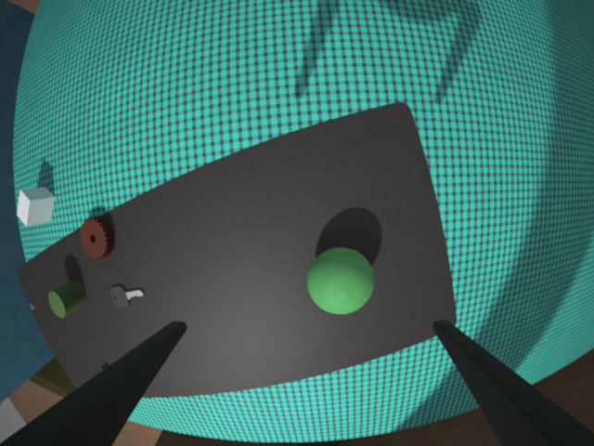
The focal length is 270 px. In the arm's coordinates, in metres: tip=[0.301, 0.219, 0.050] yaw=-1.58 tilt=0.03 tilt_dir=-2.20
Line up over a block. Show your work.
Block: pixel (35, 205)
Where the gripper would land: (308, 243)
Gap right in the picture ≈ -0.333 m
Gap up in the picture ≈ 0.051 m
Picture right, in the arm's axes = (cos(yaw), sin(yaw)) = (cos(-1.58), sin(-1.58)) = (-0.009, -1.000)
Picture up, in the arm's axes = (-sin(yaw), cos(yaw)) = (1.000, -0.009)
Move = gap right × picture right + gap up × picture up = -0.333 × (-0.009, -1.000) + 0.051 × (1.000, -0.009) = (0.054, 0.333) m
Goal = tip + move = (0.301, 0.219) + (0.054, 0.333) = (0.355, 0.552) m
Distance to move = √(0.054² + 0.333²) = 0.337 m
Lined up before moving (within 0.02 m)? 0.337 ≥ 0.02, so no
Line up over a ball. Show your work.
Ball: pixel (341, 281)
Where the gripper would land: (308, 243)
Gap right in the picture ≈ 0.023 m
Gap up in the picture ≈ -0.016 m
Picture right, in the arm's axes = (cos(yaw), sin(yaw)) = (cos(-1.58), sin(-1.58)) = (-0.009, -1.000)
Picture up, in the arm's axes = (-sin(yaw), cos(yaw)) = (1.000, -0.009)
Move = gap right × picture right + gap up × picture up = 0.023 × (-0.009, -1.000) + (-0.016) × (1.000, -0.009) = (-0.016, -0.023) m
Goal = tip + move = (0.301, 0.219) + (-0.016, -0.023) = (0.285, 0.196) m
Distance to move = √((-0.016)² + (-0.023)²) = 0.028 m
Lined up before moving (within 0.02 m)? 0.028 ≥ 0.02, so no
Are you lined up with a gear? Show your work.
Gear: pixel (97, 237)
Where the gripper would land: (308, 243)
Gap right in the picture ≈ -0.231 m
Gap up in the picture ≈ 0.010 m
Picture right, in the arm's axes = (cos(yaw), sin(yaw)) = (cos(-1.58), sin(-1.58)) = (-0.009, -1.000)
Picture up, in the arm's axes = (-sin(yaw), cos(yaw)) = (1.000, -0.009)
Move = gap right × picture right + gap up × picture up = -0.231 × (-0.009, -1.000) + 0.010 × (1.000, -0.009) = (0.012, 0.231) m
Goal = tip + move = (0.301, 0.219) + (0.012, 0.231) = (0.313, 0.450) m
Distance to move = √(0.012² + 0.231²) = 0.231 m
Lined up (within 0.02 m)? 0.231 ≥ 0.02, so no
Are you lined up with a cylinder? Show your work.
Cylinder: pixel (68, 298)
Where the gripper would land: (308, 243)
Gap right in the picture ≈ -0.293 m
Gap up in the picture ≈ -0.063 m
Picture right, in the arm's axes = (cos(yaw), sin(yaw)) = (cos(-1.58), sin(-1.58)) = (-0.009, -1.000)
Picture up, in the arm's axes = (-sin(yaw), cos(yaw)) = (1.000, -0.009)
Move = gap right × picture right + gap up × picture up = -0.293 × (-0.009, -1.000) + (-0.063) × (1.000, -0.009) = (-0.060, 0.294) m
Goal = tip + move = (0.301, 0.219) + (-0.060, 0.294) = (0.241, 0.513) m
Distance to move = √((-0.060)² + 0.294²) = 0.300 m
Lined up (within 0.02 m)? 0.300 ≥ 0.02, so no
